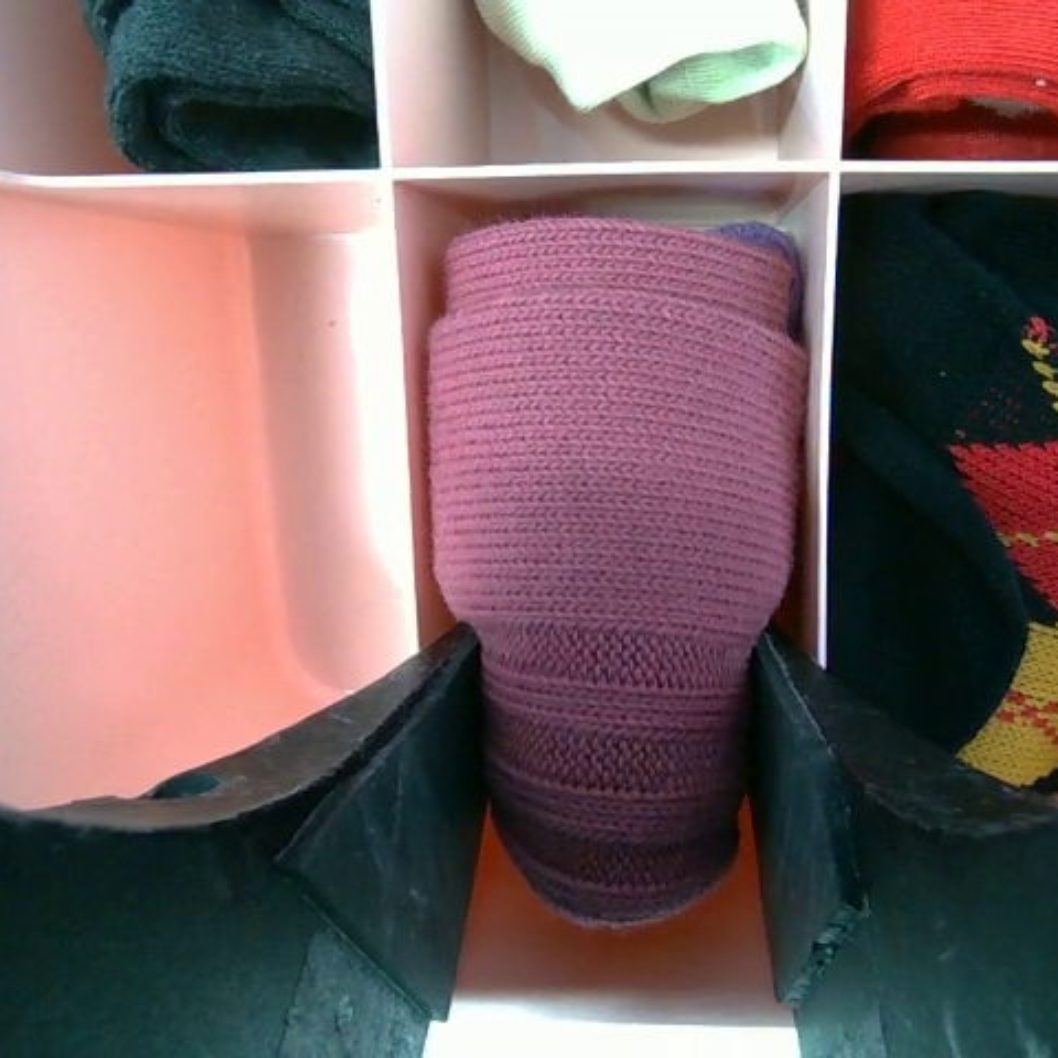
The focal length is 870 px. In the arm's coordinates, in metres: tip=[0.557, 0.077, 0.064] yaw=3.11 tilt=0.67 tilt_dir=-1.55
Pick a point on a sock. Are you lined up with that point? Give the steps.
Sock: pixel (620, 375)
Where the gripper would land if lowered vertically: (619, 632)
Offset right in the image ≈ 0.004 m
Offset up in the image ≈ 0.044 m
Image right, in the arm's axes = (cos(yaw), sin(yaw)) = (cos(3.11), sin(3.11)) = (-1.000, 0.032)
Image up, in the arm's axes = (-sin(yaw), cos(yaw)) = (-0.032, -1.000)
Move = offset right × image right + offset up × image up = 0.004 × (-1.000, 0.032) + 0.044 × (-0.032, -1.000) = (-0.005, -0.044) m
Target = tip + move = (0.557, 0.077) + (-0.005, -0.044) = (0.552, 0.033) m
Length of the move = √((-0.005)² + (-0.044)²) = 0.044 m
Lined up (within 0.02 m)? 0.044 ≥ 0.02, so no
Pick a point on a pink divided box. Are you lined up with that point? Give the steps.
Pink divided box: pixel (179, 541)
Where the gripper would land if lowered vertically: (619, 632)
Offset right in the image ≈ -0.092 m
Offset up in the image ≈ 0.010 m
Image right, in the arm's axes = (cos(yaw), sin(yaw)) = (cos(3.11), sin(3.11)) = (-1.000, 0.032)
Image up, in the arm's axes = (-sin(yaw), cos(yaw)) = (-0.032, -1.000)
Move = offset right × image right + offset up × image up = -0.092 × (-1.000, 0.032) + 0.010 × (-0.032, -1.000) = (0.092, -0.013) m
Target = tip + move = (0.557, 0.077) + (0.092, -0.013) = (0.649, 0.064) m
Length of the move = √(0.092² + (-0.013)²) = 0.093 m
Lined up (within 0.02 m)? 0.093 ≥ 0.02, so no
